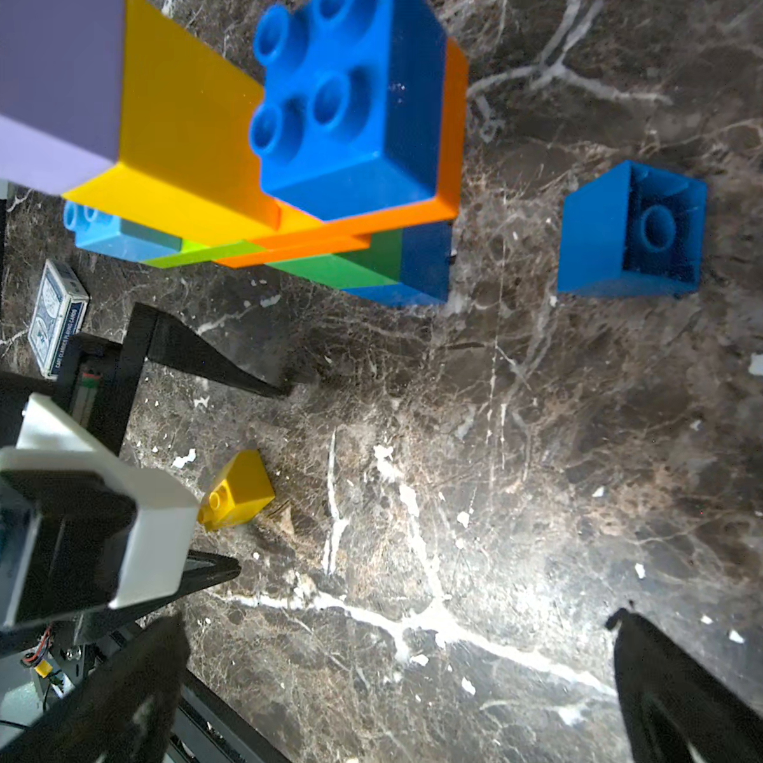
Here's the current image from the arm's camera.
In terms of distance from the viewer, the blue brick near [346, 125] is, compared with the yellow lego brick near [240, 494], closer.
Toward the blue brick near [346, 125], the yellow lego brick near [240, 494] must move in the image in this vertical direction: up.
